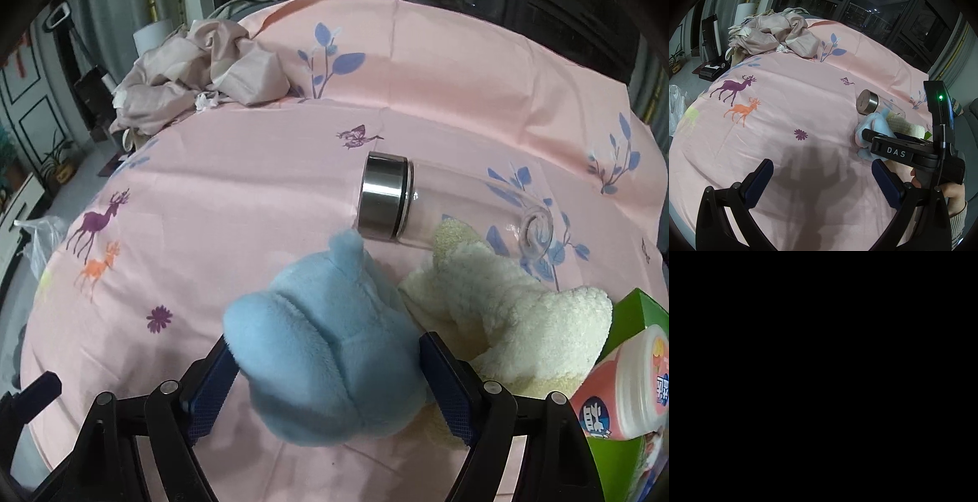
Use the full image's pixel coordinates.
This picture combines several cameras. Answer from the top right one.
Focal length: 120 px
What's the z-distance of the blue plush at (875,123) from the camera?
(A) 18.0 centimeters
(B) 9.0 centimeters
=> (A)
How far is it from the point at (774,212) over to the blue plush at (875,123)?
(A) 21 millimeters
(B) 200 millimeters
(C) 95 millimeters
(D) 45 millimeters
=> (B)
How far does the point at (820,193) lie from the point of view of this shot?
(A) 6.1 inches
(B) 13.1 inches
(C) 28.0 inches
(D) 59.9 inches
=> (A)
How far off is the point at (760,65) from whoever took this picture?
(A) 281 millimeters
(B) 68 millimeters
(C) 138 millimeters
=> (A)
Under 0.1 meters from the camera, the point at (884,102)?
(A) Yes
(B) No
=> (B)
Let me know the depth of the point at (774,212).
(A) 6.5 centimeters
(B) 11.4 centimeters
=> (B)
